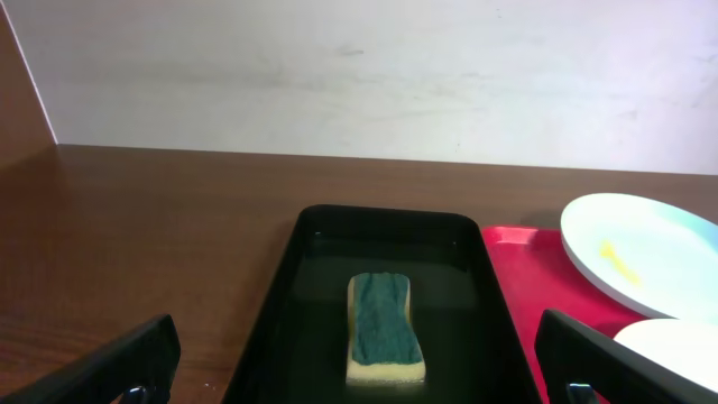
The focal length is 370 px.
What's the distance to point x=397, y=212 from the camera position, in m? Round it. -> Roughly 0.40 m.
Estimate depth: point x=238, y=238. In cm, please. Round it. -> Roughly 42 cm.
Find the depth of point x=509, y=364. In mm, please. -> Roughly 257 mm.
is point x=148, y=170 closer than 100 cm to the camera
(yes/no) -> Yes.
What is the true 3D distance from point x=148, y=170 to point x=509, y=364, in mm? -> Roughly 560 mm.
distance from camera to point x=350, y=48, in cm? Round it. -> Roughly 56 cm.
